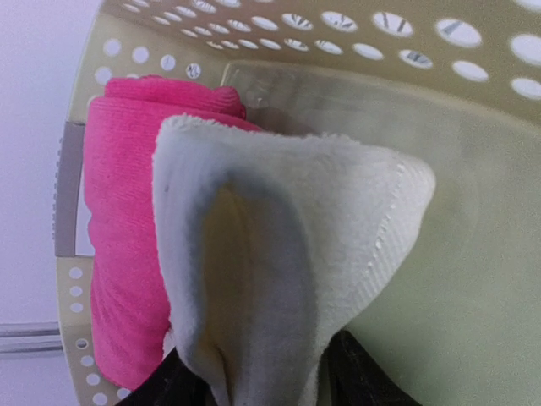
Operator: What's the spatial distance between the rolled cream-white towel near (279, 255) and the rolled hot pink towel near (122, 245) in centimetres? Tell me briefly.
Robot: Roughly 6.4 centimetres in a straight line.
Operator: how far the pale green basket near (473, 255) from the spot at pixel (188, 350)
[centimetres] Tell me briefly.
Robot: Around 8.1 centimetres.
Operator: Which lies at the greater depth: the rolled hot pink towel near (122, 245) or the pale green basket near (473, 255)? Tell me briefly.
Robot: My answer is the rolled hot pink towel.
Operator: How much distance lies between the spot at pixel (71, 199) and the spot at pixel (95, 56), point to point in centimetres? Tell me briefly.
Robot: ~7.6 centimetres
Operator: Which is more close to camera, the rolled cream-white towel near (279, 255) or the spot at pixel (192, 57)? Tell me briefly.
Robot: I'd say the rolled cream-white towel near (279, 255).
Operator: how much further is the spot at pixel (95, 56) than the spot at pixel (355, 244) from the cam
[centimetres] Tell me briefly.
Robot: By about 4.1 centimetres.
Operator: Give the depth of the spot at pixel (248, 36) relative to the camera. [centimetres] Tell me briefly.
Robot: 9.7 centimetres.
